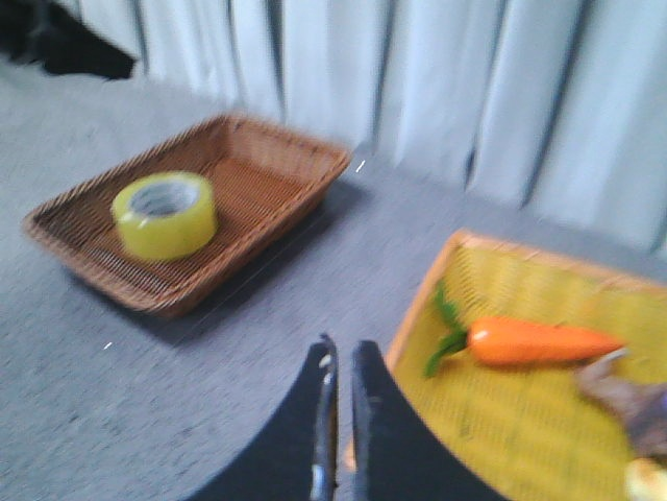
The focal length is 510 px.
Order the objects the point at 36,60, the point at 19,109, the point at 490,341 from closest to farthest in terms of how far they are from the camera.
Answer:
the point at 36,60, the point at 490,341, the point at 19,109

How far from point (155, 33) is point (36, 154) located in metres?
0.330

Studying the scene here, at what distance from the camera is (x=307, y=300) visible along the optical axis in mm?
564

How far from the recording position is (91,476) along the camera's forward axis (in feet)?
1.358

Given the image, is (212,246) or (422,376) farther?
(212,246)

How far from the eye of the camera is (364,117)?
777 mm

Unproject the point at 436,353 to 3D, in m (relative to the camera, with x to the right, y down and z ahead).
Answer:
(0.088, 0.101, 0.456)

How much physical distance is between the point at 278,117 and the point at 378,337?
497mm

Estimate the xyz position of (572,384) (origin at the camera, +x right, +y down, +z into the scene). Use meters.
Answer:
(0.215, 0.132, 0.470)

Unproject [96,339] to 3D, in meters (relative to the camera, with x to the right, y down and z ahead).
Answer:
(-0.245, 0.101, 0.522)

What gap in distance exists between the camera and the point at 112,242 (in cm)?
62.6

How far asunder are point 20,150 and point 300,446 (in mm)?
923

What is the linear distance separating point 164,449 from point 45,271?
0.976 feet

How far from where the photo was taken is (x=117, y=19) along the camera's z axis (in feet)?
3.337

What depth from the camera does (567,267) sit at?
50.4 centimetres

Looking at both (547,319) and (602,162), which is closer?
(547,319)

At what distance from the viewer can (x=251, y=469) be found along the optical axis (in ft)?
0.223

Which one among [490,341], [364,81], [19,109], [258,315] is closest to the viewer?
[490,341]

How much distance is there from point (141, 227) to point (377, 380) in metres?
0.528

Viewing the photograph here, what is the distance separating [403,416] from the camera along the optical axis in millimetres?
80

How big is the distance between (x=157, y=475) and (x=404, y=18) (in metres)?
0.597

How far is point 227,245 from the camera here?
2.018ft
